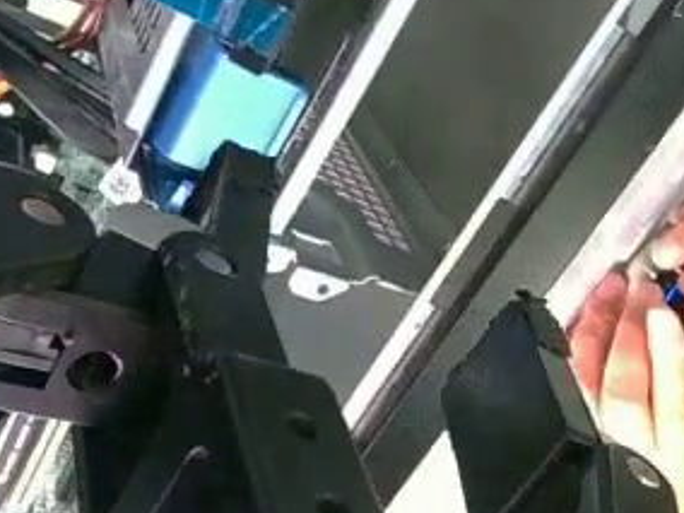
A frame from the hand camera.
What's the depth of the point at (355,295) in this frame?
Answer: 10.2in
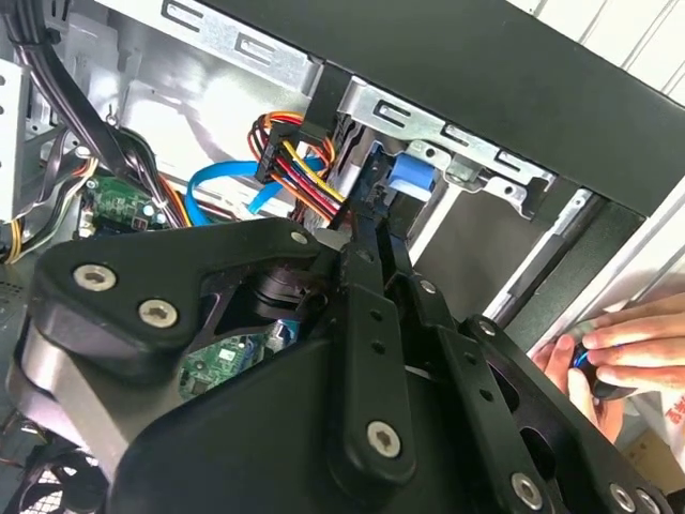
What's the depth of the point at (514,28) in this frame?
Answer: 4.9in
